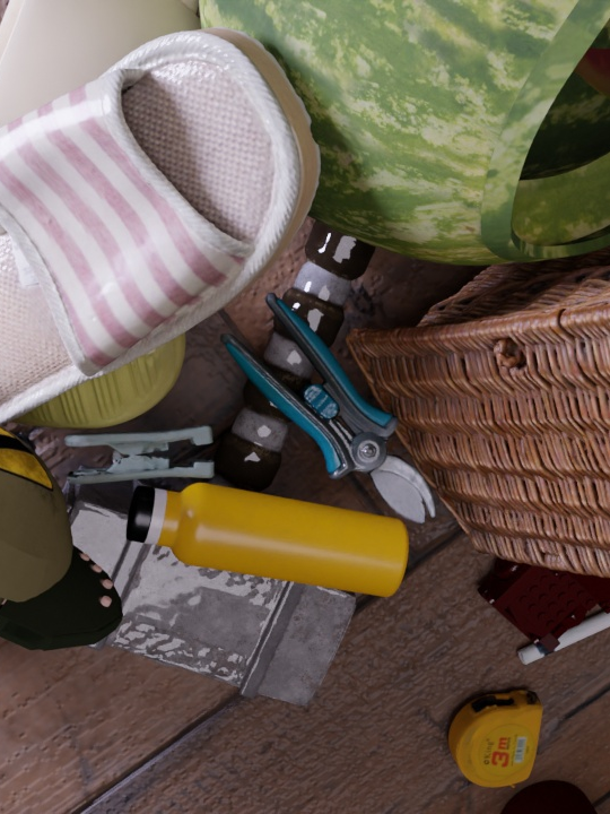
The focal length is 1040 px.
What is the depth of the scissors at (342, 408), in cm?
55.3
